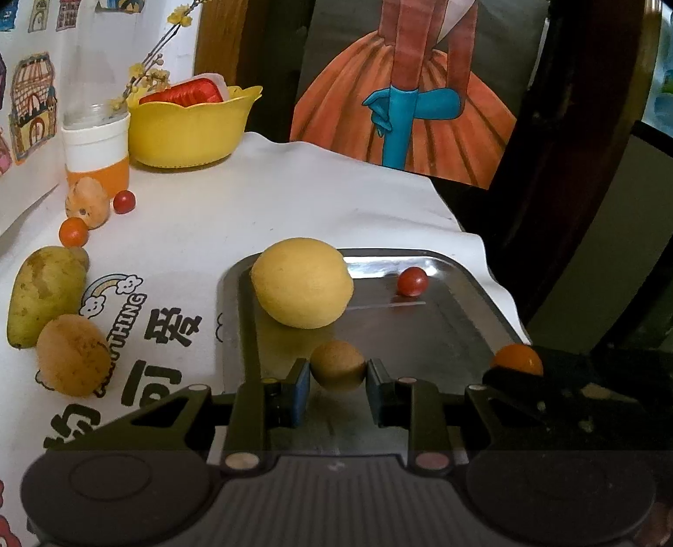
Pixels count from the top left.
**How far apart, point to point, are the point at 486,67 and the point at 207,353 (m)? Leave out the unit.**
0.889

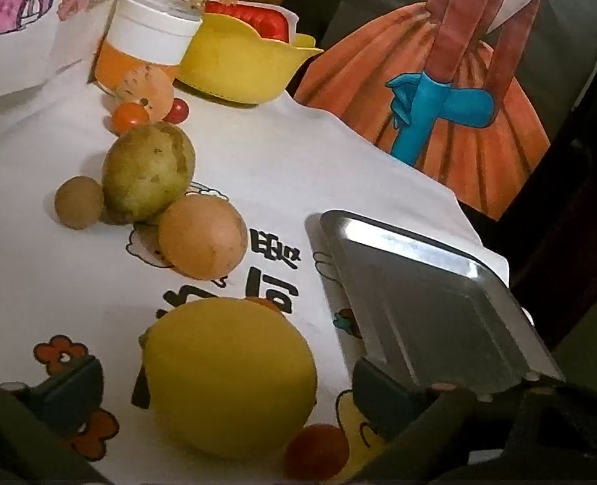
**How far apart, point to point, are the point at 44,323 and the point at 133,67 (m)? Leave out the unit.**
0.288

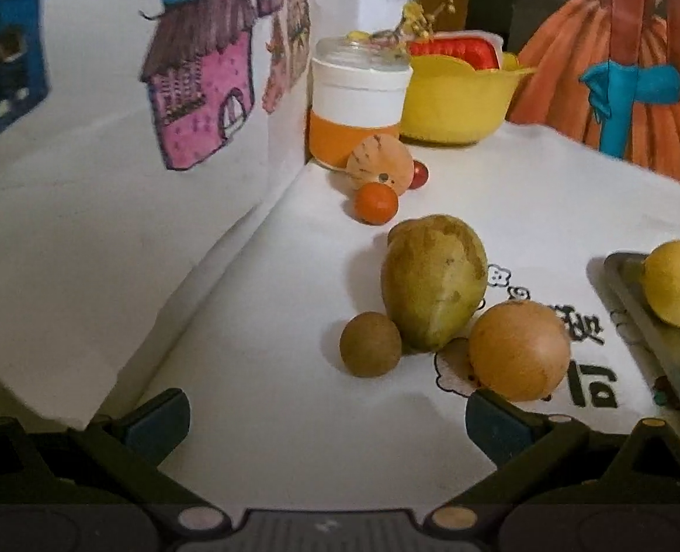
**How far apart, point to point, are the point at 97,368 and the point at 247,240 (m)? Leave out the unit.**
0.160

